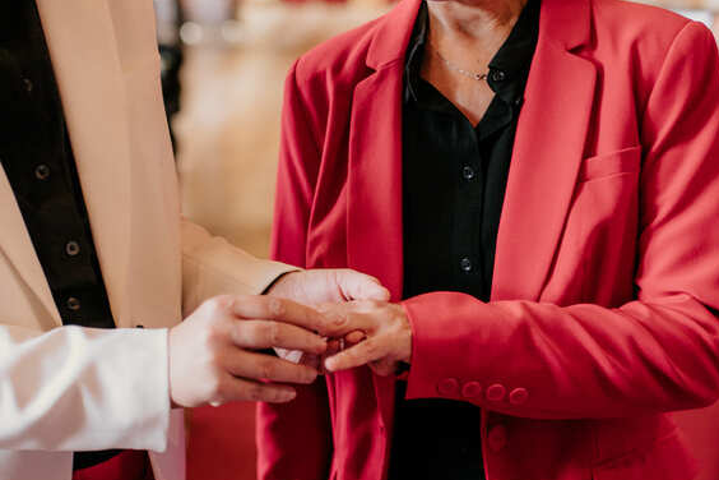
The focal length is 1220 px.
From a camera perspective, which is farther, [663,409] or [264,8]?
[264,8]

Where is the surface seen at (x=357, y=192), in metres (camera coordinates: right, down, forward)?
(0.00, -0.05, 1.37)

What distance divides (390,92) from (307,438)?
1.38ft

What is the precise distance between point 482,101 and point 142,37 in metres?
0.39

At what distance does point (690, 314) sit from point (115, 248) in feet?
1.95

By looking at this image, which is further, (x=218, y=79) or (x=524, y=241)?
(x=218, y=79)

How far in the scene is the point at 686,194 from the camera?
4.22ft

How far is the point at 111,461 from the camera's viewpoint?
4.29ft

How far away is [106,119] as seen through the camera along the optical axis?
1279 millimetres

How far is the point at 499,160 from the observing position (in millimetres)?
1363

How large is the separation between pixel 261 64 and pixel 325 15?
7.73 m

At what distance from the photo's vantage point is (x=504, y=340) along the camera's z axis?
4.01ft

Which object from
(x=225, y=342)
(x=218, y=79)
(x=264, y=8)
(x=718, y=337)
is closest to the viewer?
(x=225, y=342)

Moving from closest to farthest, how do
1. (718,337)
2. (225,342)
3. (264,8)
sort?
(225,342)
(718,337)
(264,8)

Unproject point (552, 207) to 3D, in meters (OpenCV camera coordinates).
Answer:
(0.20, -0.03, 1.30)

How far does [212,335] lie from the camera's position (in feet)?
3.53

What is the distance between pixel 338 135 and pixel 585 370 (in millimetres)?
393

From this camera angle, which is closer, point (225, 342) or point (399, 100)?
point (225, 342)

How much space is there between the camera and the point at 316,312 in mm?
1161

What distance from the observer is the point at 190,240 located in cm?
145

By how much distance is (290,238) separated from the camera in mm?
1457

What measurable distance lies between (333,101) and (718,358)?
0.51 metres

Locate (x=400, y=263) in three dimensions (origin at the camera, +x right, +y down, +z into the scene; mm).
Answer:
(46, 27, 1361)
